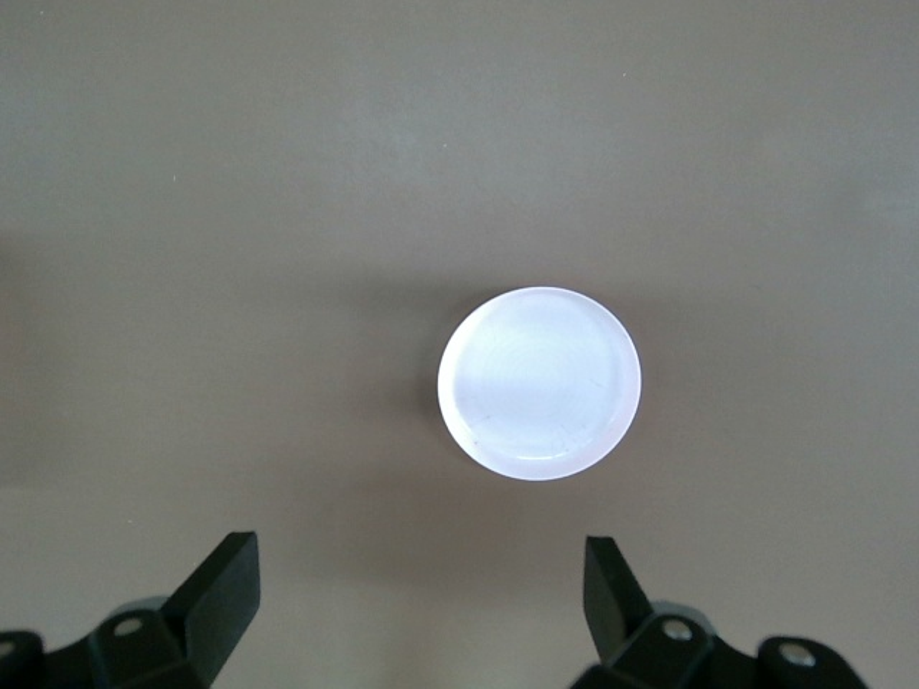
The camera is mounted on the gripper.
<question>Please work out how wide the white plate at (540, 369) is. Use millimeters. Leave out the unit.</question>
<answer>186</answer>
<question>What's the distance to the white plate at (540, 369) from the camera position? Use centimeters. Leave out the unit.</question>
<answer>52.2</answer>
